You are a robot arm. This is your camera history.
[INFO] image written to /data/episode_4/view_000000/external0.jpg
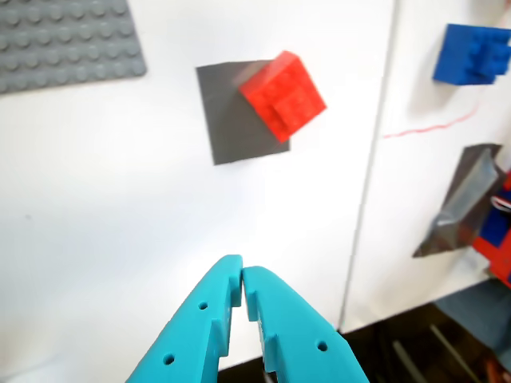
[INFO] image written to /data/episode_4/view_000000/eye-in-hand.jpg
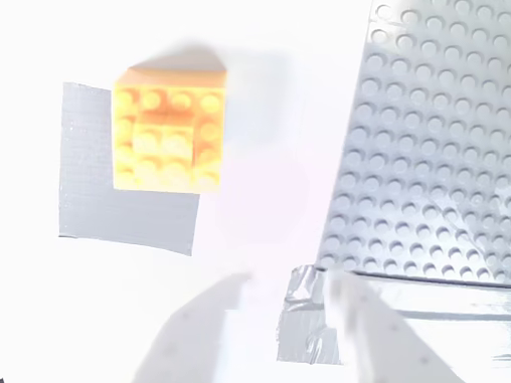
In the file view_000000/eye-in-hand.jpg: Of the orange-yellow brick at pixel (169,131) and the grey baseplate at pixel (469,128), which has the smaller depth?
The orange-yellow brick.

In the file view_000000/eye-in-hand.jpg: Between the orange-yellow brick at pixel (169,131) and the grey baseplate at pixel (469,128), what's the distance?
Approximately 9.9 cm.

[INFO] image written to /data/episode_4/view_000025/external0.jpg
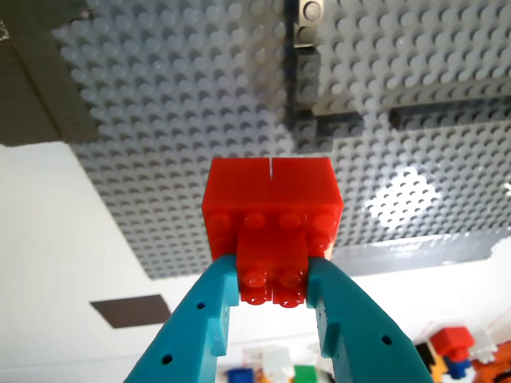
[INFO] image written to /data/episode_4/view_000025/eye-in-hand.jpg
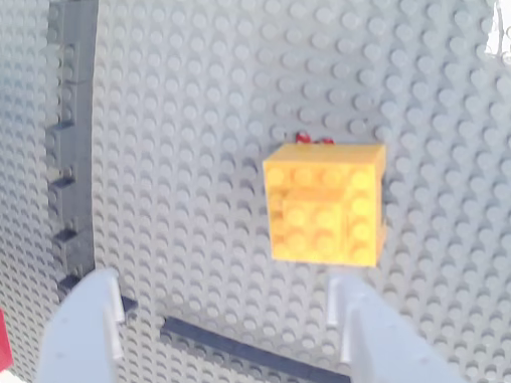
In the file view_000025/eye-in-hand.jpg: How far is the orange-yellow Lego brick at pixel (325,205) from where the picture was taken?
Approximately 15.0 cm.

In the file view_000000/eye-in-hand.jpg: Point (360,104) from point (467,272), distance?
Approximately 8.1 cm.

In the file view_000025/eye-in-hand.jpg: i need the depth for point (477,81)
Approximately 14.6 cm.

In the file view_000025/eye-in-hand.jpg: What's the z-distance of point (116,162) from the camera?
Approximately 21.5 cm.

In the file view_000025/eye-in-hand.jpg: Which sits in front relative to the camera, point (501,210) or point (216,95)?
Point (501,210).

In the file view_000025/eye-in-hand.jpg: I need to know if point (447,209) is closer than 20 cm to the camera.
Yep.

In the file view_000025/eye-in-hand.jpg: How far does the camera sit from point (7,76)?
Approximately 22.6 cm.

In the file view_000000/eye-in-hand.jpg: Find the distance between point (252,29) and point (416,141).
Approximately 6.5 cm.

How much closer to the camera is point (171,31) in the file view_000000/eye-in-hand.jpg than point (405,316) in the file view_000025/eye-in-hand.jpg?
2.5 cm.

